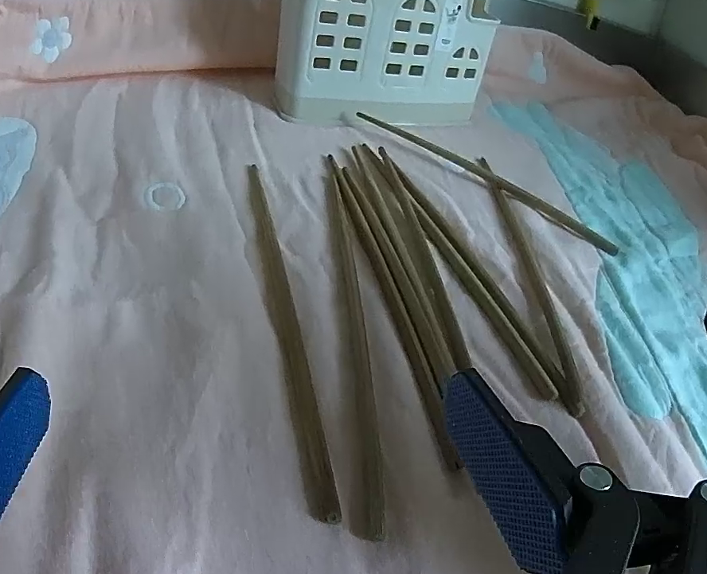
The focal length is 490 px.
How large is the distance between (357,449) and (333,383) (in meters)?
0.03

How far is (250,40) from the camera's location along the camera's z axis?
41.6 cm

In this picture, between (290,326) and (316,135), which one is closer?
(290,326)

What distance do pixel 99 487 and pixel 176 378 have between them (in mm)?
61

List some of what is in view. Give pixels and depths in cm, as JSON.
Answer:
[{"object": "cream utensil holder", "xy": [382, 60], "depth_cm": 36.7}, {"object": "pink towel", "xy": [115, 295], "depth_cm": 22.4}, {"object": "wooden chopsticks", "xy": [382, 278], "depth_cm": 27.2}]

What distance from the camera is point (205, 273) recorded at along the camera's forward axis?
0.25 meters

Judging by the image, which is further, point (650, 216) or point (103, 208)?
point (650, 216)

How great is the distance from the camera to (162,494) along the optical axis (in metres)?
0.17

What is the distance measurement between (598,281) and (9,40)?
0.54 metres

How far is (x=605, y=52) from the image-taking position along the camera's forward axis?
1.933 ft

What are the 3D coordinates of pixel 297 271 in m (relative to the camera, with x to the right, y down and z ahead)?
(-0.030, -0.008, 0.264)

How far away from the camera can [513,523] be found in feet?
0.27

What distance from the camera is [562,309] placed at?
0.954 ft

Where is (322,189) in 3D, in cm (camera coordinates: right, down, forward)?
(-2.0, -6.5, 32.4)

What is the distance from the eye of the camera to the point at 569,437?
0.734 feet

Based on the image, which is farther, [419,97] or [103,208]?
[419,97]

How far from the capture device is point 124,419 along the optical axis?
18.2cm

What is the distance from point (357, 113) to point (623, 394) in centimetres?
29.0
